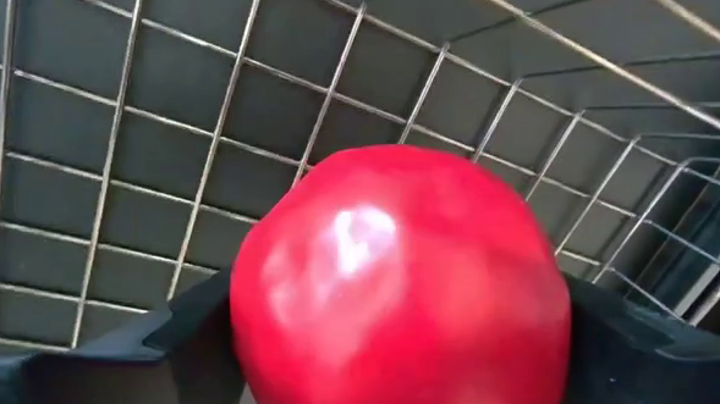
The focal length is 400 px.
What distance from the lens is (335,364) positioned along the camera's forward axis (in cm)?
6.0

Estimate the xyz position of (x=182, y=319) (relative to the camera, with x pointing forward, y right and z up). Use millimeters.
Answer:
(67, -31, -20)

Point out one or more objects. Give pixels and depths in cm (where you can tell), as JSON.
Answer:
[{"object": "round glossy red tomato", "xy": [393, 281], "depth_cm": 6.0}, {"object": "wire floor", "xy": [111, 171]}]

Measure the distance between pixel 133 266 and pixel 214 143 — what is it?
0.064 m

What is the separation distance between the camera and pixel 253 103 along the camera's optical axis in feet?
0.445

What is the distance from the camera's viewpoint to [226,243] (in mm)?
159

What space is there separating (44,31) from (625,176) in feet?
0.731

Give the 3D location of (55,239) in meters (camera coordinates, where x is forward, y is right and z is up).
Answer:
(0.146, -0.114, -0.014)

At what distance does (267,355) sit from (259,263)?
16mm

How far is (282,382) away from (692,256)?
20.1 centimetres

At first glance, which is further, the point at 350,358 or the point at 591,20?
the point at 591,20

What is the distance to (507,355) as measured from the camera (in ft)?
0.203

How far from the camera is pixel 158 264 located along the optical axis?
0.518 feet

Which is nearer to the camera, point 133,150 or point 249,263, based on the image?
point 249,263

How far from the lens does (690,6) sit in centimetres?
14.7

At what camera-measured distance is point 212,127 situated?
13.7cm

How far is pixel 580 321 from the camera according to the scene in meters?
0.073
